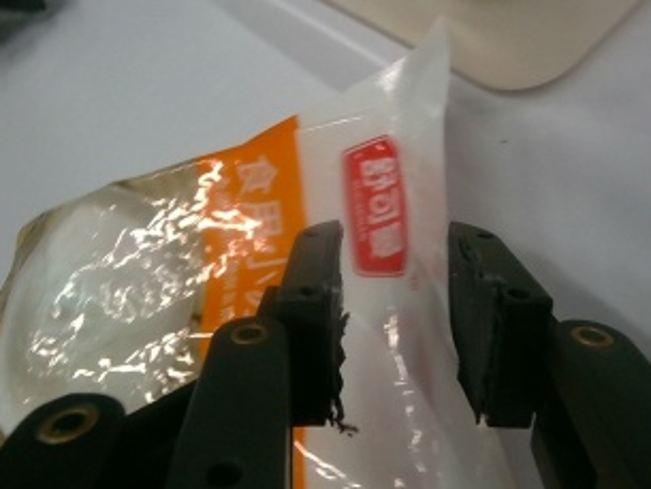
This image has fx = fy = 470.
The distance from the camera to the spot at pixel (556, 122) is 15.5 cm.
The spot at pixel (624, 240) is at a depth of 13.3 cm.
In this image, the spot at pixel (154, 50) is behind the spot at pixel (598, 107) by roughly 13.2 cm.
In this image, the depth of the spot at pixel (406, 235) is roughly 12.1 cm.
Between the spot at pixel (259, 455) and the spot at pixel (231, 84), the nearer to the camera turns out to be the spot at pixel (259, 455).
